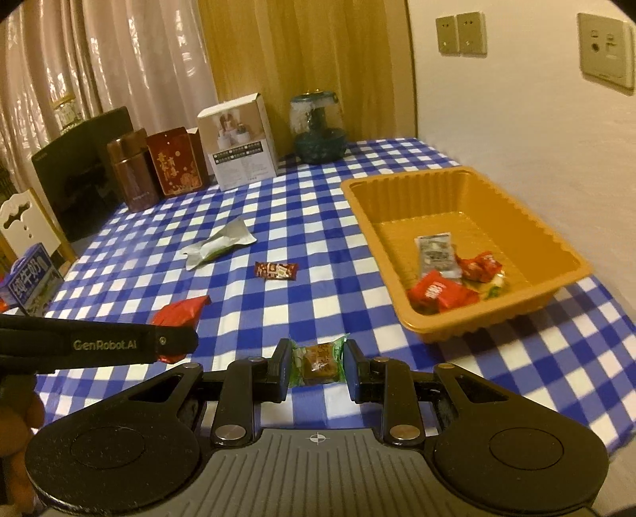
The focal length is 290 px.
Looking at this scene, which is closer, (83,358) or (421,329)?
(83,358)

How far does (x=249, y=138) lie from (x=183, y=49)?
113.2 centimetres

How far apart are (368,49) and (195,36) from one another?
107.4 cm

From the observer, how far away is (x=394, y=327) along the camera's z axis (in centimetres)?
27.8

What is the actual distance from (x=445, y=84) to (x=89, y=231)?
117.1 cm

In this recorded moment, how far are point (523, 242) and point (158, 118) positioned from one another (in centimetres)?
167.6

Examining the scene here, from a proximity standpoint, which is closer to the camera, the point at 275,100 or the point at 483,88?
the point at 483,88

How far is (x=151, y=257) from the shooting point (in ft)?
1.491

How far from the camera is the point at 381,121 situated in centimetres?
70.3

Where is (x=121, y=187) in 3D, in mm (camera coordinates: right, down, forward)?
(-481, -215, 595)

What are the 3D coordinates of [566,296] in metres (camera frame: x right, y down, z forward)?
(0.291, 0.025, 0.255)

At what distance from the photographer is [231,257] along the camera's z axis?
41.7 centimetres

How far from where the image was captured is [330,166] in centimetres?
62.9

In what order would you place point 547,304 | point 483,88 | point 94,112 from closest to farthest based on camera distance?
point 547,304, point 483,88, point 94,112

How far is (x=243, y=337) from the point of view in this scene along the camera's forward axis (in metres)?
0.298

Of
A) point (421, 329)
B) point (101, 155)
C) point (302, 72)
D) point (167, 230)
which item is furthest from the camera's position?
point (101, 155)

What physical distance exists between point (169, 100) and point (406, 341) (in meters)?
1.635

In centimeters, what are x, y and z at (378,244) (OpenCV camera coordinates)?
(5.8, -2.9, 27.6)

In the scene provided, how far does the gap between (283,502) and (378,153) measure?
0.716 meters

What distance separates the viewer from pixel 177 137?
0.560 meters

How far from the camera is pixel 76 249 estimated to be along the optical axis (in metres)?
0.852

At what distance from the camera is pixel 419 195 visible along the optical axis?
406 millimetres
